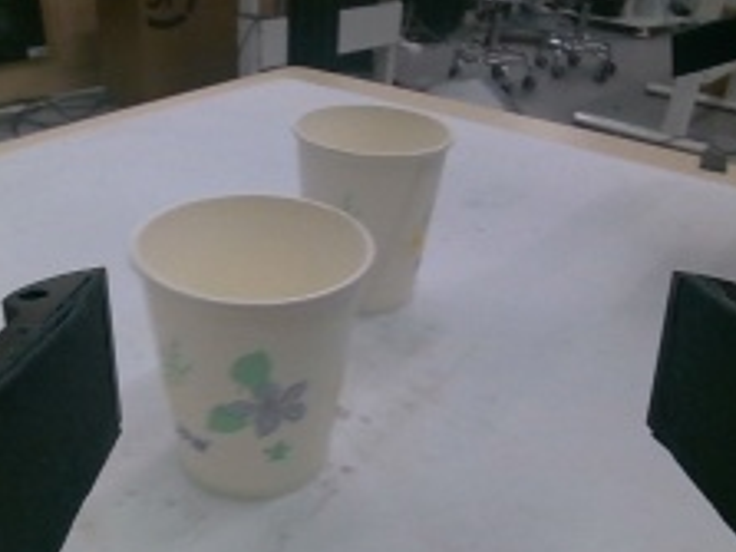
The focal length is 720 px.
From where this photo was taken, how far away is the spot at 450,371?
1) 43.6 cm
2) 91.5 cm
3) 63.2 cm
4) 30.1 cm
Answer:
4) 30.1 cm
Tell me how much more distant the spot at 473,41 is than the spot at 529,332.
1) 354.6 cm
2) 245.2 cm
Answer:
1) 354.6 cm
I'm trying to figure out if the spot at 232,18 or the spot at 351,371 is closer to the camera. Which?
1) the spot at 232,18
2) the spot at 351,371
Answer:
2) the spot at 351,371
please estimate depth for the spot at 202,209
1) 42.8 cm
2) 144.7 cm
3) 23.3 cm
4) 78.7 cm
Answer:
3) 23.3 cm
How far would I have to move to get from the spot at 232,18 to the spot at 473,41 in a straight line?
1) 567.9 cm
2) 303.8 cm
3) 86.9 cm
4) 162.5 cm
Answer:
4) 162.5 cm
